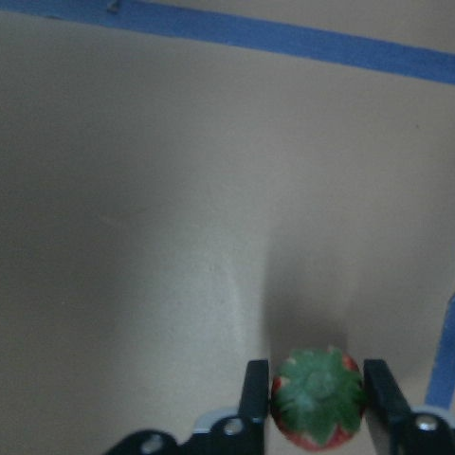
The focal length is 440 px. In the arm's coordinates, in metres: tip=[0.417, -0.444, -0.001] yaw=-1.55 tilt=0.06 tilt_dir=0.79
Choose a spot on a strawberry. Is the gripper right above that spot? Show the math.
Strawberry: pixel (318, 397)
Spot straight below the gripper: (316, 387)
Offset right in the picture ≈ 0.000 m
Offset up in the picture ≈ 0.008 m, ignoring height (the point only appears below the landing spot because of the viewpoint)
Picture right, in the arm's axes = (cos(yaw), sin(yaw)) = (cos(-1.55), sin(-1.55)) = (0.021, -1.000)
Picture up, in the arm's axes = (-sin(yaw), cos(yaw)) = (1.000, 0.021)
Move = offset right × picture right + offset up × picture up = 0.000 × (0.021, -1.000) + 0.008 × (1.000, 0.021) = (0.008, 0.000) m
Target = tip + move = (0.417, -0.444) + (0.008, 0.000) = (0.425, -0.444) m
Length of the move = √(0.008² + 0.000²) = 0.008 m
Lined up (within 0.02 m)? 0.008 < 0.02, so yes
